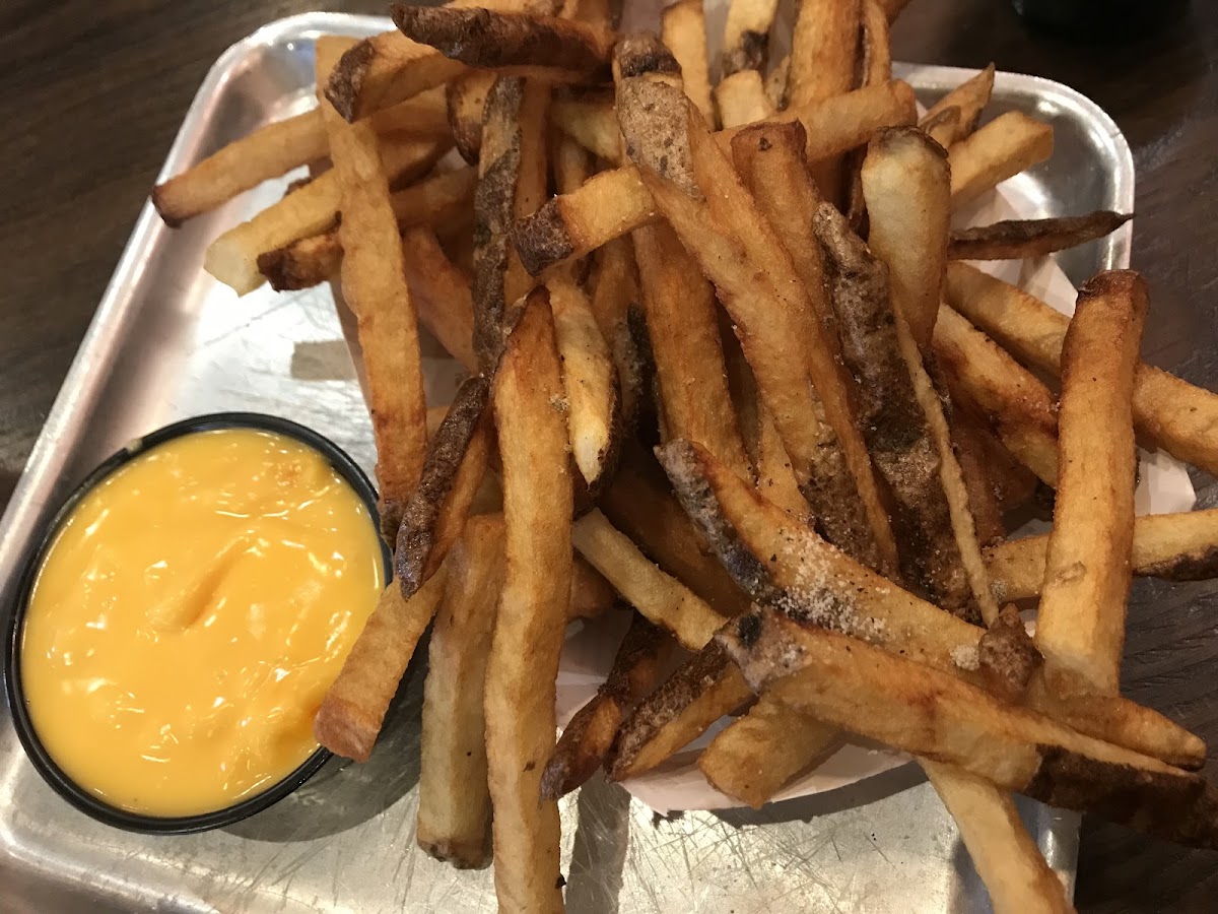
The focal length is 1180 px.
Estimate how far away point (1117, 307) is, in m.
0.192
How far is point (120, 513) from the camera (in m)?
0.232
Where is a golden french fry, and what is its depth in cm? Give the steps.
Position in the image: (1095, 486)
Edge pixels: (1084, 688), (1113, 270)
Span in the image = sqrt((1113 - 1084)^2 + (688 - 270)^2) = 419 px
Real span: about 6.2 cm
Depth = focal length * real span / span in the image = 1180 * 6.2 / 419 = 17.5 cm
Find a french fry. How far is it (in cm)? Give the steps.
Position in the image: (738, 280)
Edge pixels: (639, 79), (877, 562)
Span in the image = sqrt((877 - 639)^2 + (562 - 79)^2) = 538 px
Real span: about 8.1 cm
Depth = focal length * real span / span in the image = 1180 * 8.1 / 538 = 17.8 cm
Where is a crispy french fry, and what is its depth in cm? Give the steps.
Position in the image: (877, 603)
Edge pixels: (662, 457), (1195, 764)
Span in the image = sqrt((1195 - 662)^2 + (764 - 457)^2) = 615 px
Real span: about 8.7 cm
Depth = focal length * real span / span in the image = 1180 * 8.7 / 615 = 16.7 cm
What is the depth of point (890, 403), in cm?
18.1
